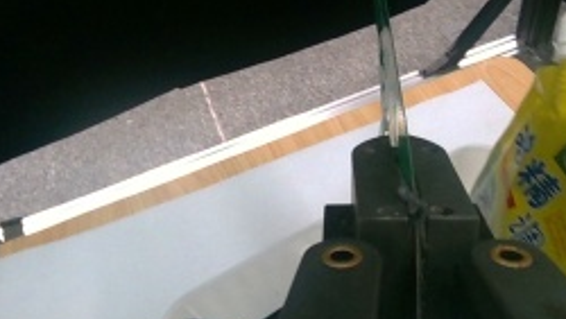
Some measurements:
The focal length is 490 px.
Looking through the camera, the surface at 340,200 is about 0.42 m away.
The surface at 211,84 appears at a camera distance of 1.55 m.
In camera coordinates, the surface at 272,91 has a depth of 1.48 m.
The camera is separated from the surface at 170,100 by 1.54 m.
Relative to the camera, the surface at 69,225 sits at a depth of 0.46 m.
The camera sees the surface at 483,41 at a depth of 1.43 m.
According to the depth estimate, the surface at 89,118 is 1.36 m from the camera.
